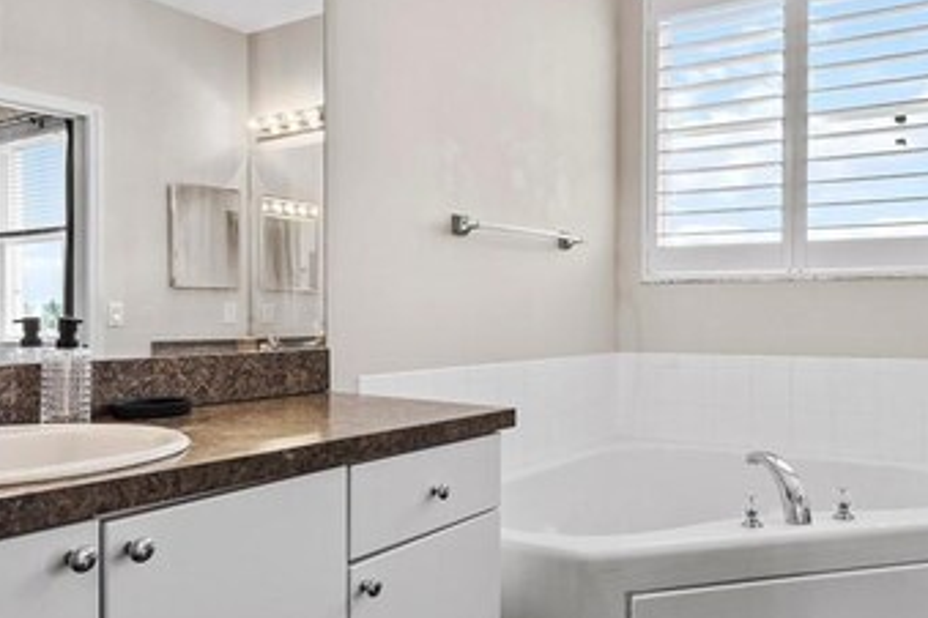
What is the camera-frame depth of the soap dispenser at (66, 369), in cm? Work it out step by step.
Edge pixels: (67, 317), (65, 423)
Actual size across the line of sight ≈ 18.2 cm
Apparent size = sqrt((67 - 65)^2 + (423 - 317)^2) = 106 px
Focal length ≈ 880 px
Depth = focal length * actual size / apparent size = 880 * 18.2 / 106 = 151.1 cm
